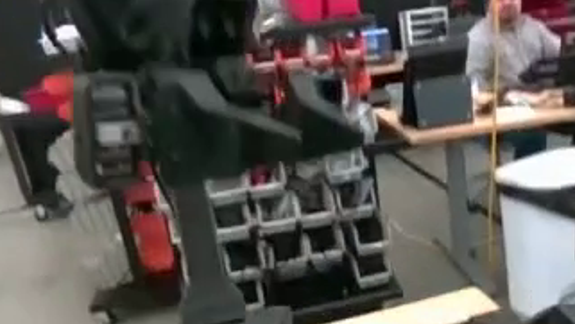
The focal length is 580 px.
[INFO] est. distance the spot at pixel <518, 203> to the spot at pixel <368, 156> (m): 0.6
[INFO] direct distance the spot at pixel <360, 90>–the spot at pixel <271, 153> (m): 2.0
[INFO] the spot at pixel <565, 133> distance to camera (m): 2.5
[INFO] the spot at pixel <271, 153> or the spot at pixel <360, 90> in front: spot at pixel <271, 153>
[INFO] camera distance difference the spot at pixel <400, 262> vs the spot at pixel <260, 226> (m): 0.6
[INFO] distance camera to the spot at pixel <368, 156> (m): 2.3
